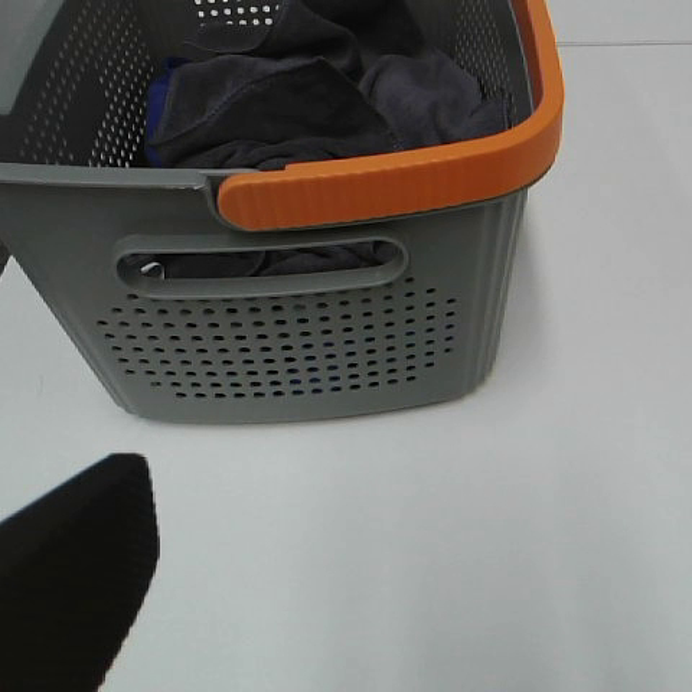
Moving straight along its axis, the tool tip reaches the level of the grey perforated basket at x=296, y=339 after 0.22 m.
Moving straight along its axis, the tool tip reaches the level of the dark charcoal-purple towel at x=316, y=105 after 0.33 m.
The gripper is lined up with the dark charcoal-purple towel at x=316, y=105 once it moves 0.06 m to the left and 0.04 m up.
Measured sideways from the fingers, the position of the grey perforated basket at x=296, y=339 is 0.06 m to the left.
